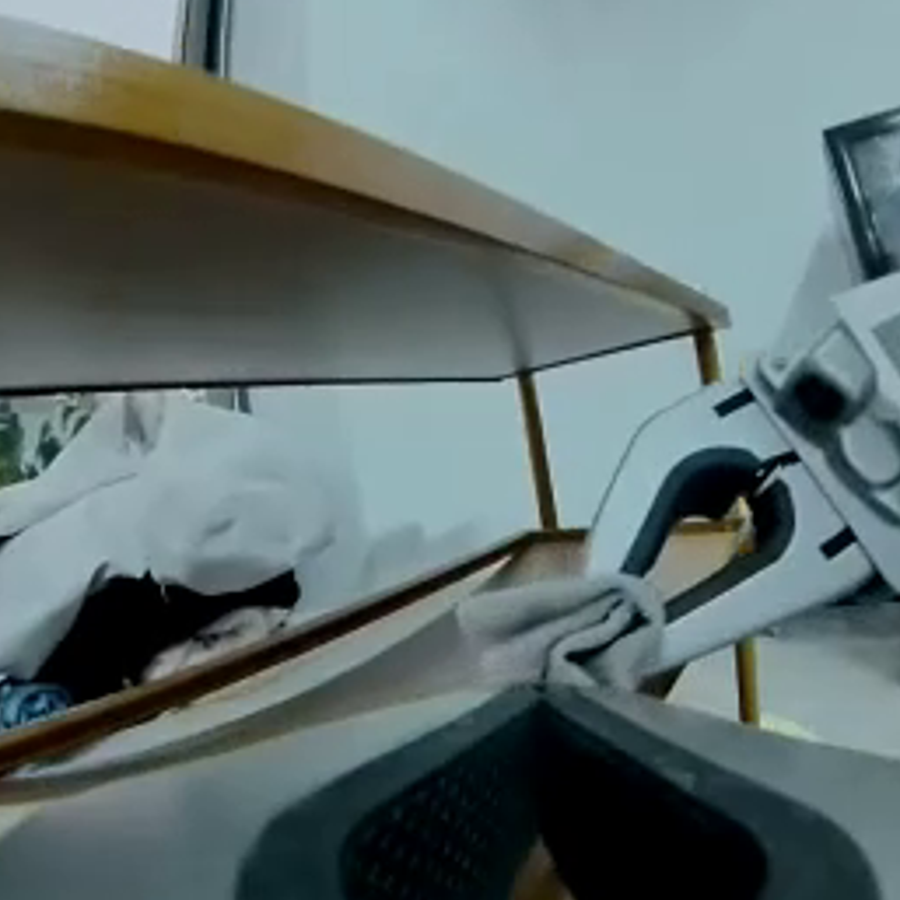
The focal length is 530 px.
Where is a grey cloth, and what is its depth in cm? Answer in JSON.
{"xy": [565, 632], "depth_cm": 14.3}
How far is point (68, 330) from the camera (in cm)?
16.9
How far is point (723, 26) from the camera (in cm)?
120.8
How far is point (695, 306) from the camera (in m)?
0.409
